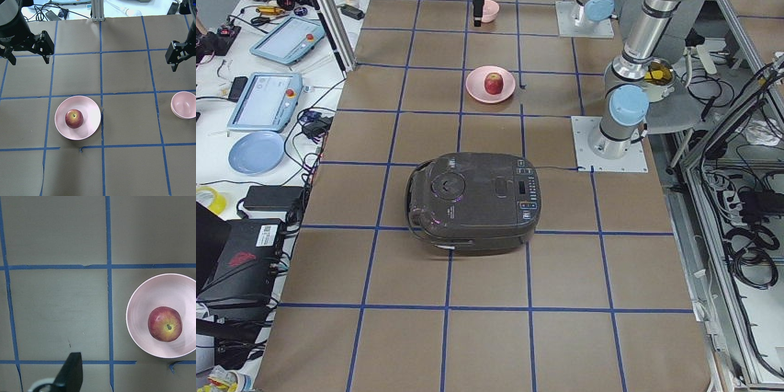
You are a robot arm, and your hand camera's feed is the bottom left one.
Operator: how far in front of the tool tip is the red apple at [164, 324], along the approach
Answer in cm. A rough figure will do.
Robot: 27 centimeters forward.
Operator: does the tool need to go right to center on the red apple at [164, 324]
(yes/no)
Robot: yes
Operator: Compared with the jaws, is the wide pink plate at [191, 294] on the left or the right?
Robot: Hmm, right.
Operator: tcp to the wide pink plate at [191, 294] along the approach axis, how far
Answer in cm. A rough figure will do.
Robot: About 33 centimeters, forward only.
